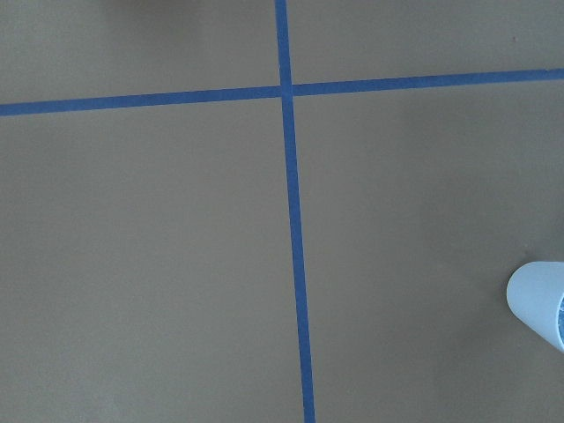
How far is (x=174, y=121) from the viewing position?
0.359m

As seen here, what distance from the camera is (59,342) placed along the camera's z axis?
0.369m

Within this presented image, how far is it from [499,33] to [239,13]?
0.755ft

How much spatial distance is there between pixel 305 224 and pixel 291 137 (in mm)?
78

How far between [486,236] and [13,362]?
44.4 cm

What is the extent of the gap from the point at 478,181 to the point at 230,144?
0.226 meters

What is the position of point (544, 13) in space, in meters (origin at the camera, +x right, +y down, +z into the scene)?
(0.233, -0.178, 0.362)

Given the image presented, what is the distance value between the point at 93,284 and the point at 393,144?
11.62 inches

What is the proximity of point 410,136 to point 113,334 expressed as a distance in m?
0.320

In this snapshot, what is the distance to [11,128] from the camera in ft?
1.168

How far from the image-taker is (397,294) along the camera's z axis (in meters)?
0.374

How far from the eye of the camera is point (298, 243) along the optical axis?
1.209 ft

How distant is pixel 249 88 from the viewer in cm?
35.9

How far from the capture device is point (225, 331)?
1.219 ft

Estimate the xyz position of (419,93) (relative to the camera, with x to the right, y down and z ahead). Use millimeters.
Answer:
(122, -106, 363)

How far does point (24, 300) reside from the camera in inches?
14.39

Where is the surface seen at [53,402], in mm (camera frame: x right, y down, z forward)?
(-209, 172, 372)

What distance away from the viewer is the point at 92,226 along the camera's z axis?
363 mm
